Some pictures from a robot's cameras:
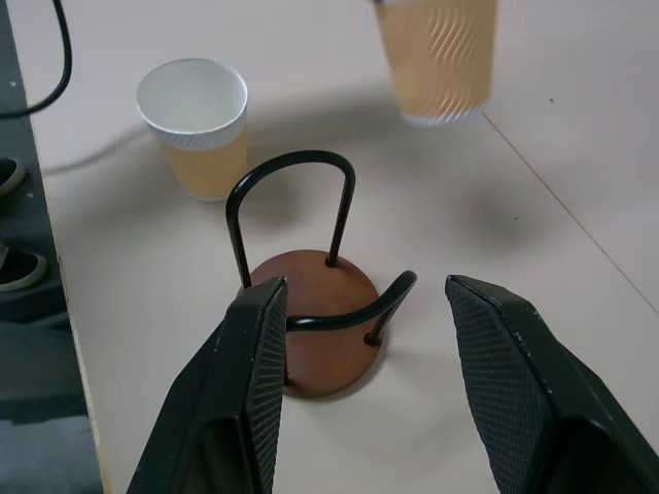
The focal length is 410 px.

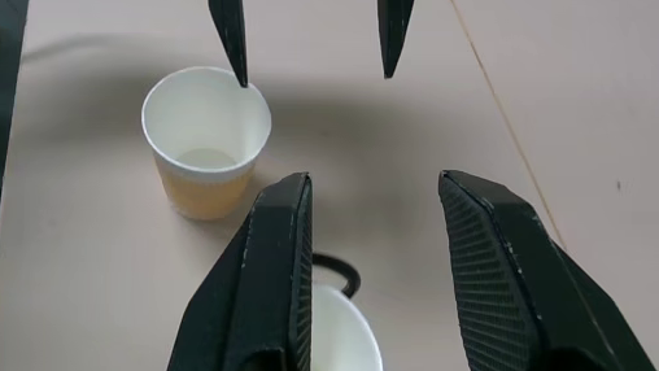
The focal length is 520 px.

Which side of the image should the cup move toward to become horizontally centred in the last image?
right

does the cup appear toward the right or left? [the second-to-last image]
left

